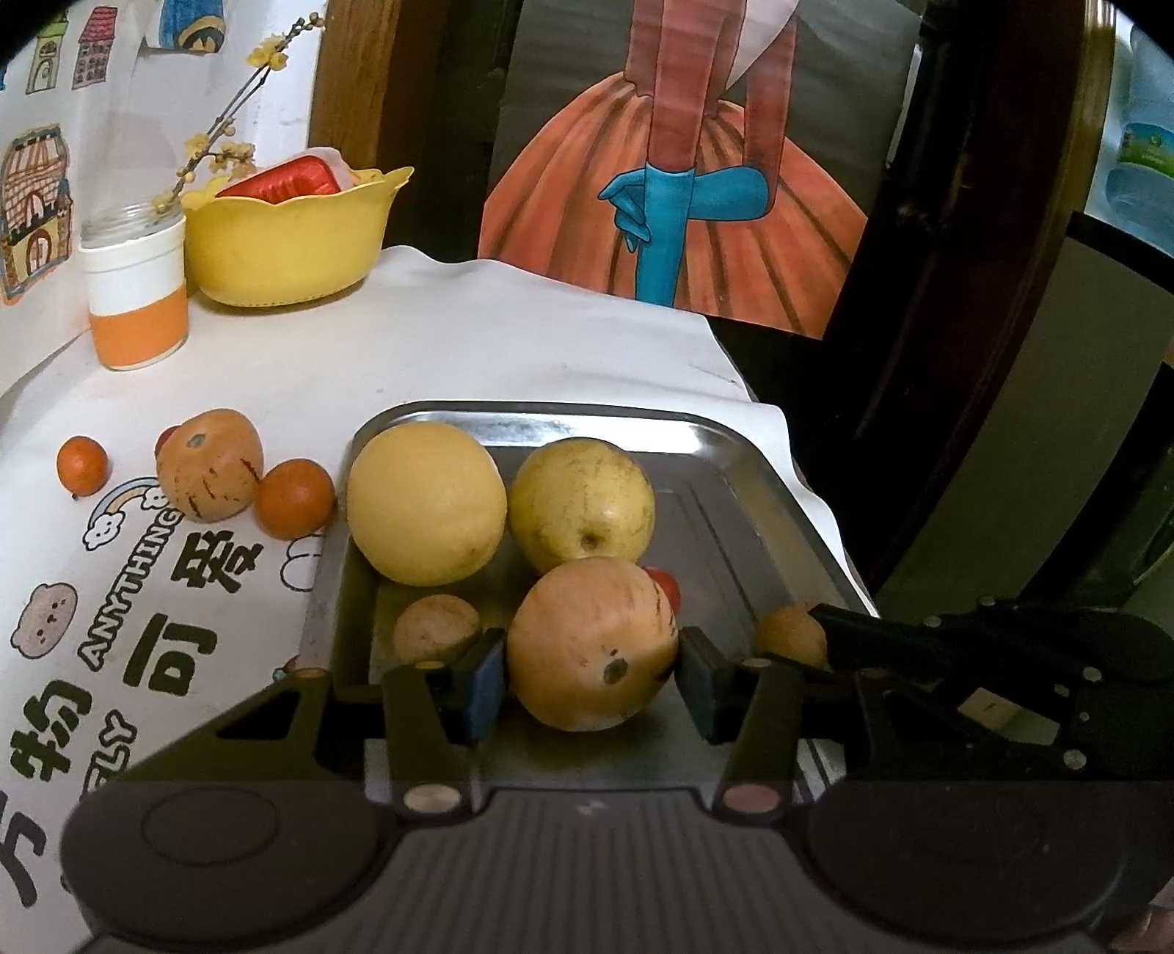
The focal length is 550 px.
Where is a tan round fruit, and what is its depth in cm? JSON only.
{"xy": [593, 634], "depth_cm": 13.5}
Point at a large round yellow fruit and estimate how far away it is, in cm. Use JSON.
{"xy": [425, 492], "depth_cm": 16.3}
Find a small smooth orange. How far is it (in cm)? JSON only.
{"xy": [295, 494], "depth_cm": 17.9}
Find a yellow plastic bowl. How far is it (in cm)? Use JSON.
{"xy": [254, 253], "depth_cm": 29.3}
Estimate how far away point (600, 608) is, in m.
0.14
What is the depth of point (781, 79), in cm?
56.2
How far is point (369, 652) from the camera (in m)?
0.16
